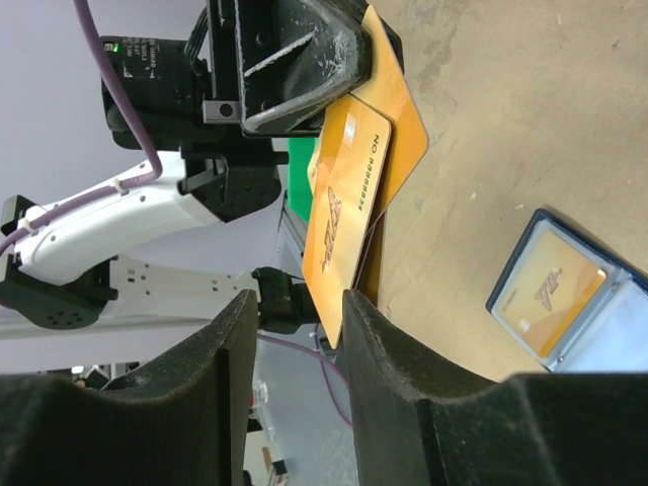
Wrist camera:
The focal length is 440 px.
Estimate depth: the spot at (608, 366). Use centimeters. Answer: 29.0 centimeters
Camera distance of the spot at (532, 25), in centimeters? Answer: 35.2 centimeters
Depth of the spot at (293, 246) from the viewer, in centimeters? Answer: 84.7 centimeters
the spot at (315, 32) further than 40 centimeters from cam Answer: No
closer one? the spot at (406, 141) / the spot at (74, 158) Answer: The spot at (406, 141)
